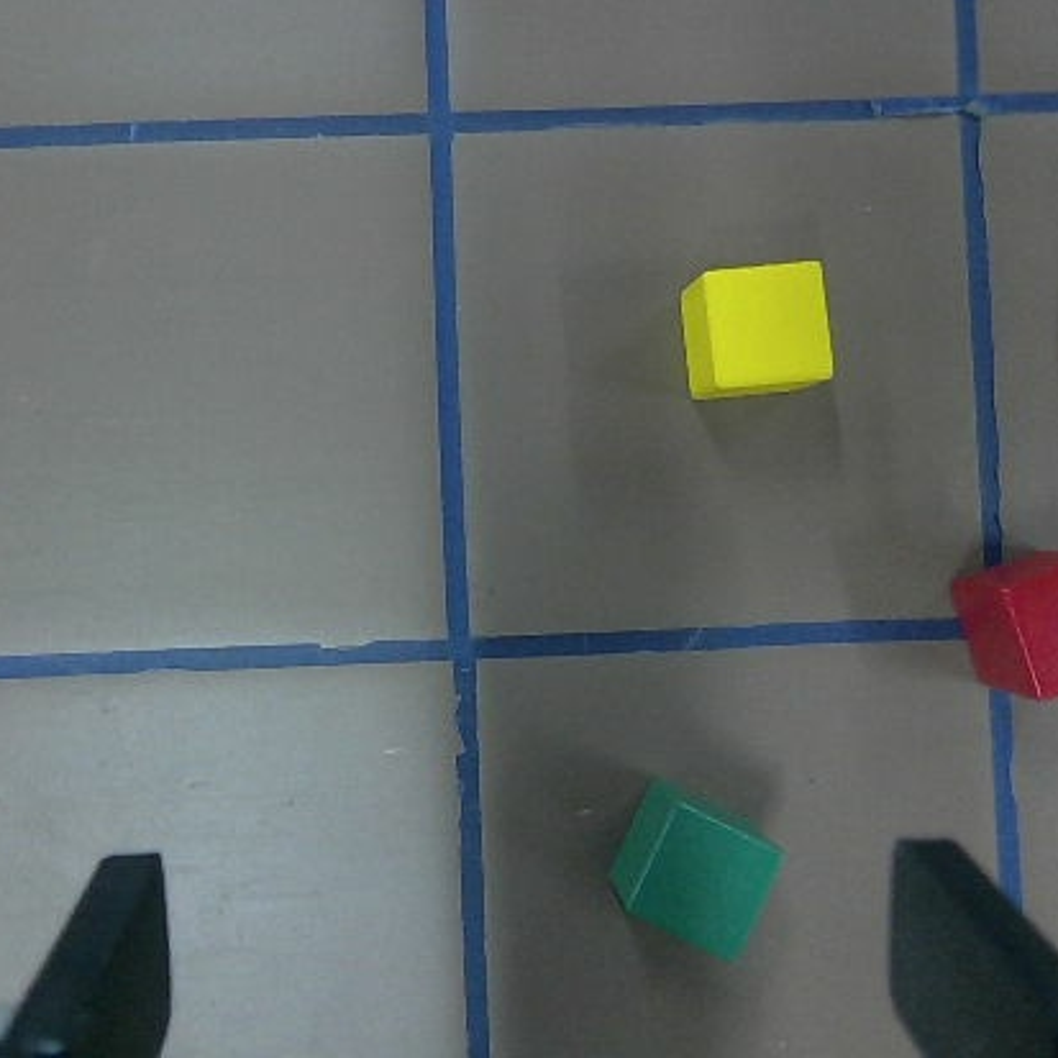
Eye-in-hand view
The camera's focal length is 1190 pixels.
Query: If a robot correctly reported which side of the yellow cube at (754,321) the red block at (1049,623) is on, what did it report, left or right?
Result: Right
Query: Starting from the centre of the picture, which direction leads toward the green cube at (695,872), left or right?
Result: Right
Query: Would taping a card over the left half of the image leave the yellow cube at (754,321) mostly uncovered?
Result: Yes
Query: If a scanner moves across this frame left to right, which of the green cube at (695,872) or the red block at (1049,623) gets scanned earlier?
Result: The green cube
